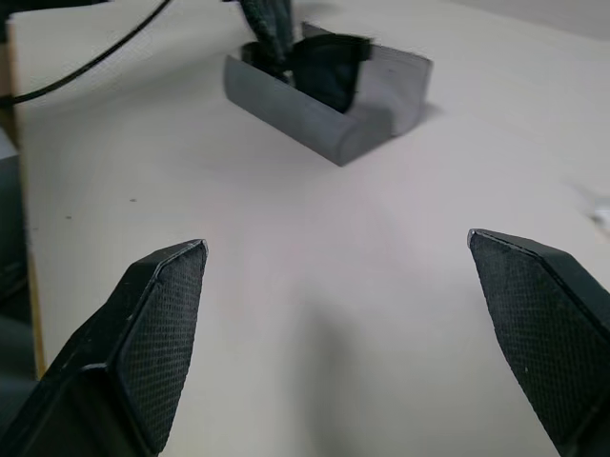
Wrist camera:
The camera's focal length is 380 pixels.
I want the depth gap: how far behind the spot at pixel column 147, row 354 is the spot at pixel column 342, row 140? -> 19.3 cm
How far is the spot at pixel column 147, row 354 to the spot at pixel column 275, row 77? -> 27.4 cm
The spot at pixel column 573, row 361: less than 3.1 cm from camera? (yes/no) -> no
I'd like to know which is nearer the camera: the spot at pixel column 111, row 350 or the spot at pixel column 275, row 77. -> the spot at pixel column 111, row 350
How far does the camera sit from the spot at pixel column 558, row 278? -> 6.8 cm
